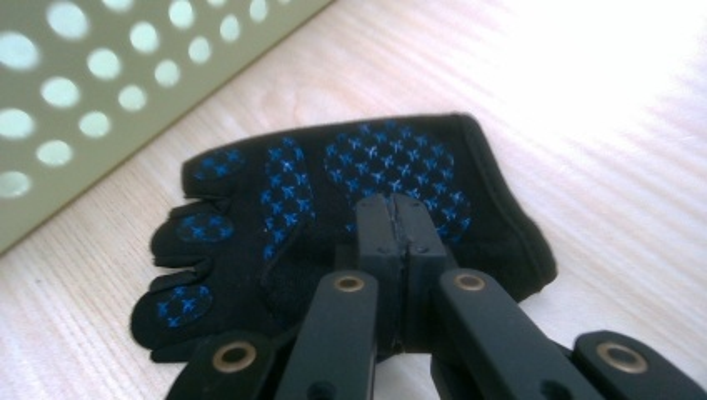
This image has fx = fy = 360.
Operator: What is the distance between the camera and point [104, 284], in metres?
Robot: 0.12 metres
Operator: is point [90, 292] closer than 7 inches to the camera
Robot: Yes
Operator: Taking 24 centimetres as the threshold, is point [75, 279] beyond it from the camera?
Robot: No
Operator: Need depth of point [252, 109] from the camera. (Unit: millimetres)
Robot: 150 millimetres
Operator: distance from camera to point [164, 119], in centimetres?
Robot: 14 centimetres
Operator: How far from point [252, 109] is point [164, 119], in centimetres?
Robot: 3 centimetres
